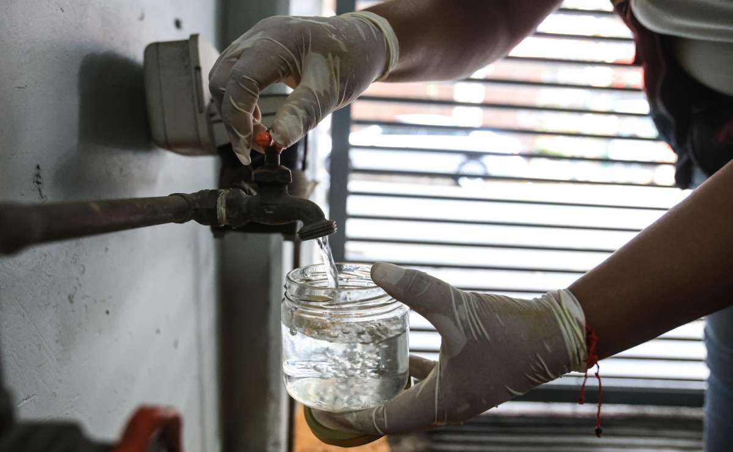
Grasp planning: width of the white latex glove at (x=471, y=353)? Answer: About 9.2cm.
Does the glass jar surpass 5cm in width? (Y/N) Answer: Y.
How long is it, the red string bracelet? Answer: About 7.1cm.
How far apart are the glass jar at (x=342, y=339) and the white meter cover at (x=182, y=96) in real space, point to point? Answer: About 23.1cm.
What's the distance from my viewpoint to the glass jar? Answer: About 46.6cm.
Which is closest to the camera between the white meter cover and the white latex glove at (x=471, y=353)? Answer: The white latex glove.
